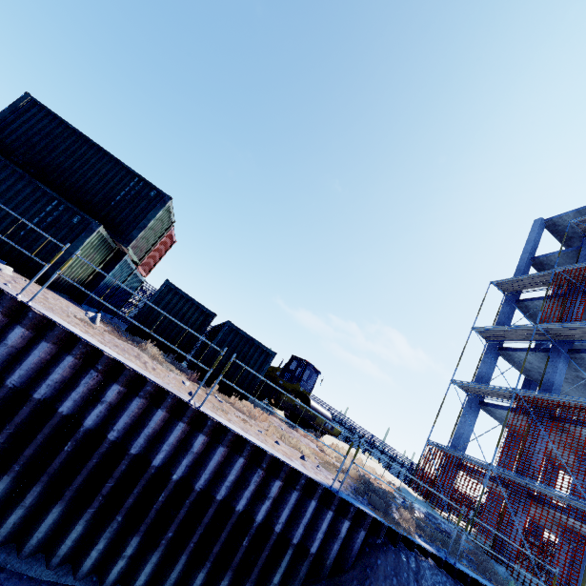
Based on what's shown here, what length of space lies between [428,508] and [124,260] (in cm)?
1831

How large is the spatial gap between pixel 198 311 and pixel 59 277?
4696mm

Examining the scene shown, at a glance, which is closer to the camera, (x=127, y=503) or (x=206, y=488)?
(x=127, y=503)

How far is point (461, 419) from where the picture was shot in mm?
19607

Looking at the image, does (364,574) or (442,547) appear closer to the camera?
(364,574)

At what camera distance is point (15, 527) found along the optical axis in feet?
17.1

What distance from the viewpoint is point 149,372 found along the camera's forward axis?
291 inches

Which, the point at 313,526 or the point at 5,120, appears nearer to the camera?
the point at 313,526

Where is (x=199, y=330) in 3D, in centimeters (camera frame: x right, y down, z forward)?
(-383, 152, 1233)

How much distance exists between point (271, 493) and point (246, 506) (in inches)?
22.7

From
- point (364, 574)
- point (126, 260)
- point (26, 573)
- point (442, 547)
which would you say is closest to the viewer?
point (26, 573)

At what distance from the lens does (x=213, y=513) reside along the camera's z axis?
624 cm

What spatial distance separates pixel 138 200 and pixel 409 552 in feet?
44.8

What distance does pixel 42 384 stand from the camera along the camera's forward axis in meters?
5.57

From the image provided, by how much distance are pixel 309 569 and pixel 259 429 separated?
3665mm

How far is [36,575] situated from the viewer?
16.7 ft

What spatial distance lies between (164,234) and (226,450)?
1040 centimetres

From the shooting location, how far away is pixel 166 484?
6.03 metres

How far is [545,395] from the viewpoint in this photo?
14.5m

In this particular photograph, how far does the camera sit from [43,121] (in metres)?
10.8

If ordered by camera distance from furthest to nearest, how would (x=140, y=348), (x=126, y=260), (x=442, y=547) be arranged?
(x=126, y=260) > (x=442, y=547) > (x=140, y=348)

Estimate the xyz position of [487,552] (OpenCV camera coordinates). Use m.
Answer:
(7.97, 10.68, 12.74)

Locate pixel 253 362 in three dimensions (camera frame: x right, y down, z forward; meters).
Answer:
(-1.61, 2.82, 12.32)
